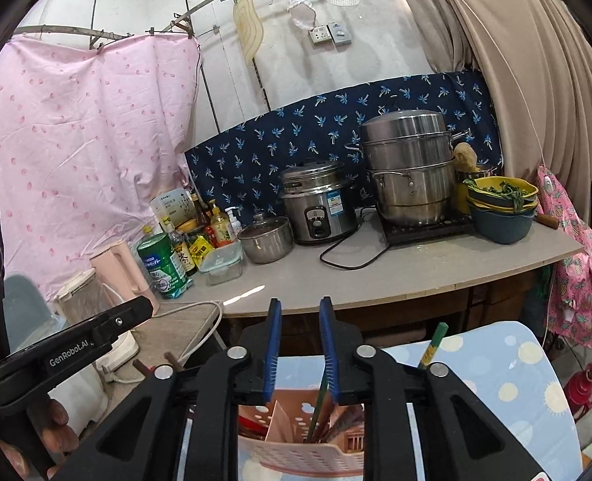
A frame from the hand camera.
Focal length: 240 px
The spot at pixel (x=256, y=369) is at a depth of 7.3 centimeters.
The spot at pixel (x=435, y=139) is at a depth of 51.7 centimeters.
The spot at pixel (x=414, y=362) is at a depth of 32.8 centimeters.
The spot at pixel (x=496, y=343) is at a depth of 27.7 centimeters.
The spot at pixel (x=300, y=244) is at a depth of 86.6 centimeters.
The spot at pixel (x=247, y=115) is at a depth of 103.9 centimeters.
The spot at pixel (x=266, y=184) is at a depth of 107.8 centimeters.
